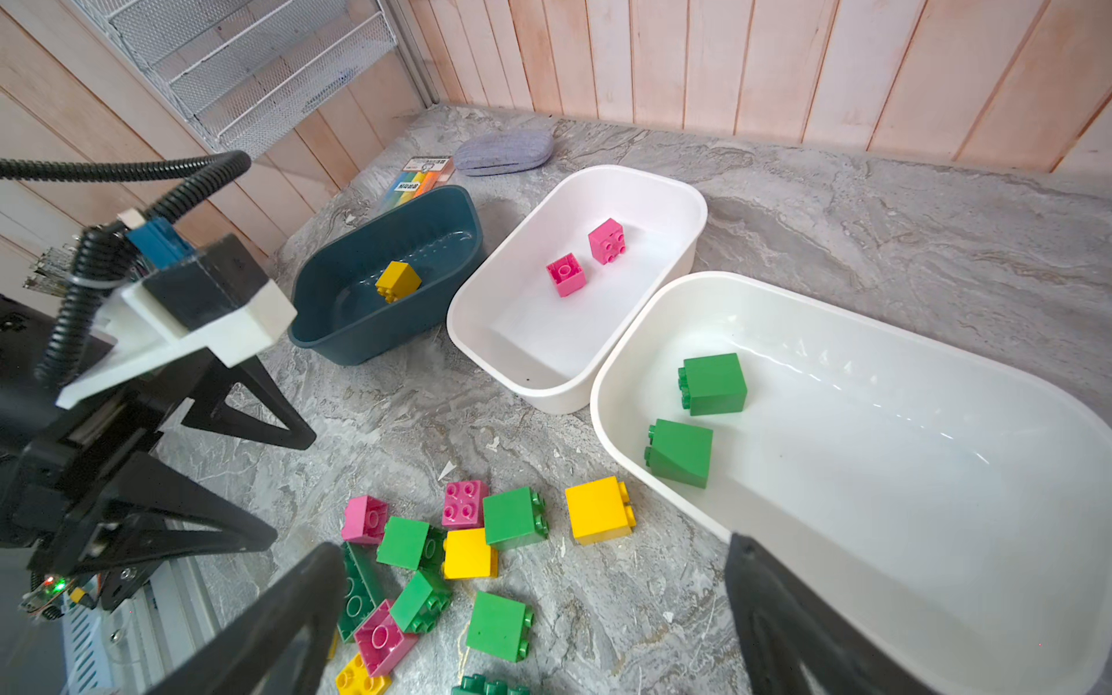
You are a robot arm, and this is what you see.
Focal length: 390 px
If a horizontal line sweeps down the photo from its top edge, which would it touch first, the yellow lego seen at 600,510 or the green lego seen at 712,380?
a. the green lego
b. the yellow lego
a. the green lego
For someone behind the camera facing the same way, is the white plastic tub seen at 909,467 on their right-hand side?
a. yes
b. no
a. yes
Turn the image upside down: which of the green lego seen at 712,380 or the yellow lego seen at 600,510 would now appear higher?
a. the yellow lego
b. the green lego
a. the yellow lego
